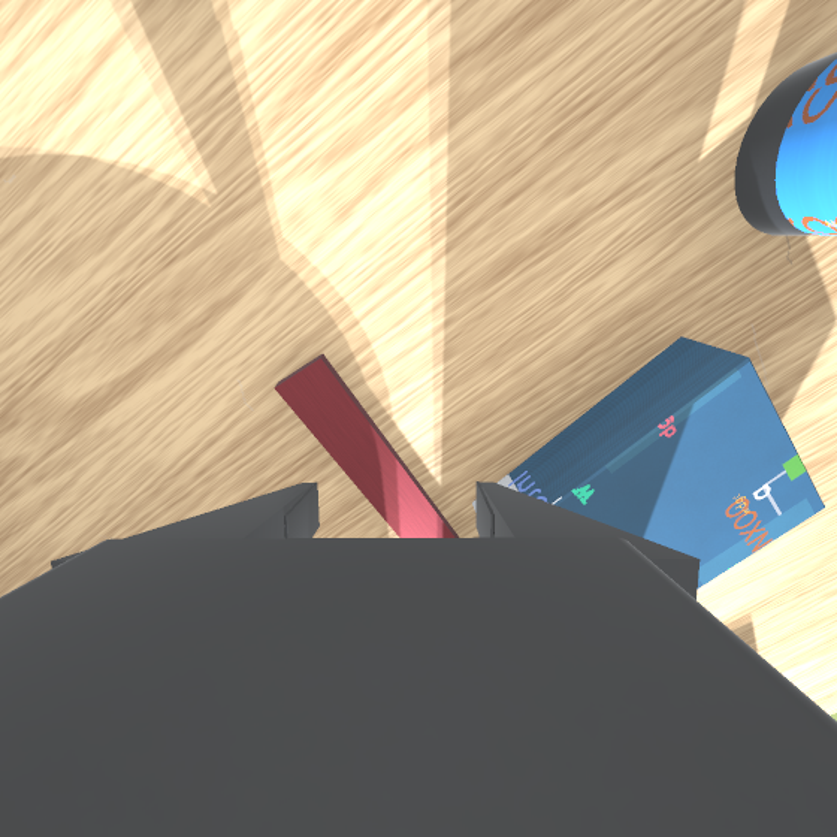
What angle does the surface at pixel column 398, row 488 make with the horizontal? 0°
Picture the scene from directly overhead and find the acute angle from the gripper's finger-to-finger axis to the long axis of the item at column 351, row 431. 60°
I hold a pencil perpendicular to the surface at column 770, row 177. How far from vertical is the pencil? 89°
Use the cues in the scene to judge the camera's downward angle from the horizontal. 65°
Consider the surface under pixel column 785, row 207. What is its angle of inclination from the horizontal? 89°
